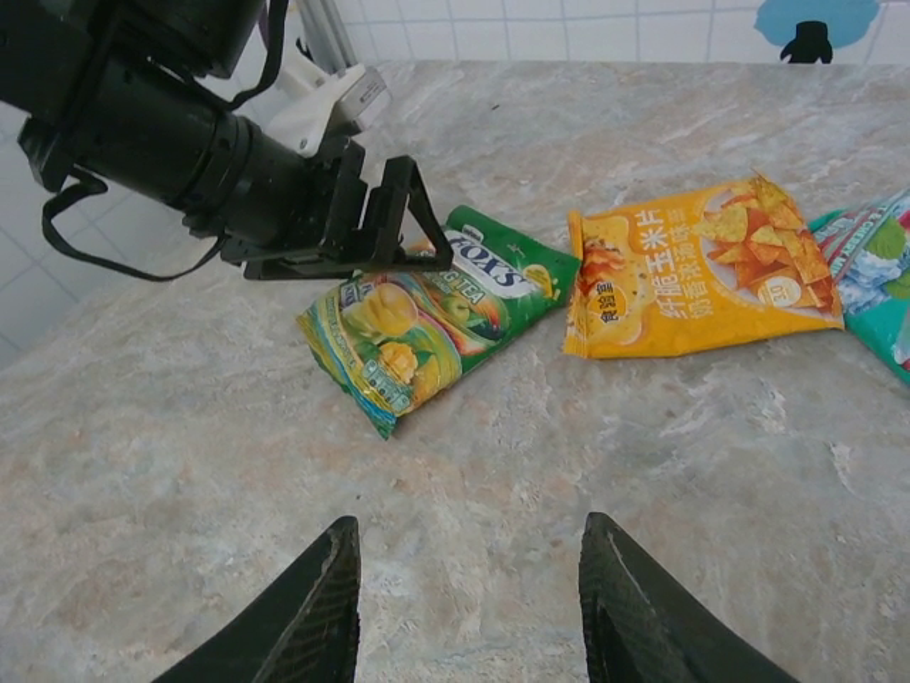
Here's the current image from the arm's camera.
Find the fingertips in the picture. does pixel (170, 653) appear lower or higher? lower
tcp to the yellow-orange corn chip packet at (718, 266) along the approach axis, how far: 24.7 cm
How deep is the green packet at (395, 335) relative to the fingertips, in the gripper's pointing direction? 24.3 cm
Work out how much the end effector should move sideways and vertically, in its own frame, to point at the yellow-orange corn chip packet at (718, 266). right 14.8 cm, down 3.1 cm
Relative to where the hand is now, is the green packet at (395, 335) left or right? left
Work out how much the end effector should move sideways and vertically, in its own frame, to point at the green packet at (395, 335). left 4.5 cm, down 7.5 cm
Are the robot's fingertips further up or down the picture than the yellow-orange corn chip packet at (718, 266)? down
